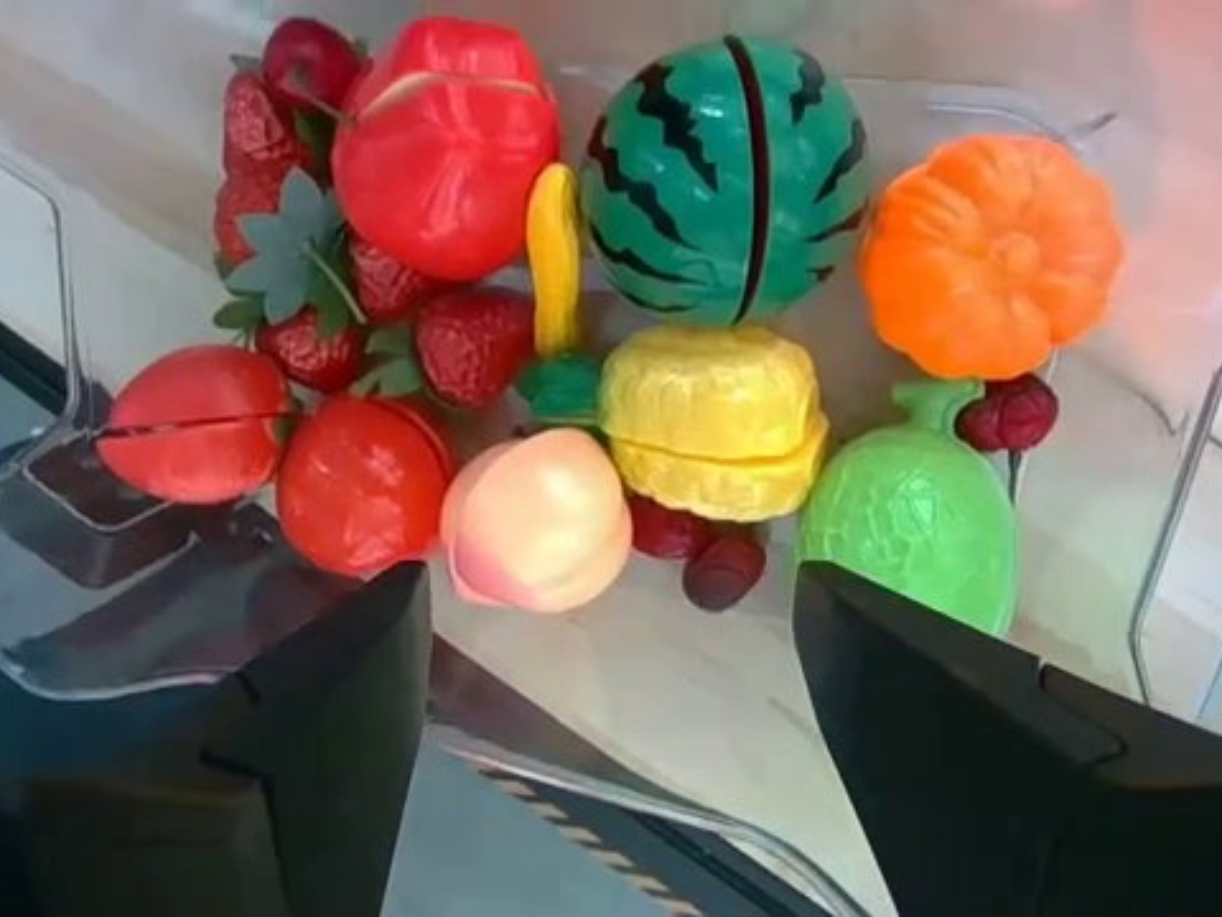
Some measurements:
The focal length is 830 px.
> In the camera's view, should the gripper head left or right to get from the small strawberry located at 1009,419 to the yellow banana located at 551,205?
left
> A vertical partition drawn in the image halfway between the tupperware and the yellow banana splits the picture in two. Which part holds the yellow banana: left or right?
left
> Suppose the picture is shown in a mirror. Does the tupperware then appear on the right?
no
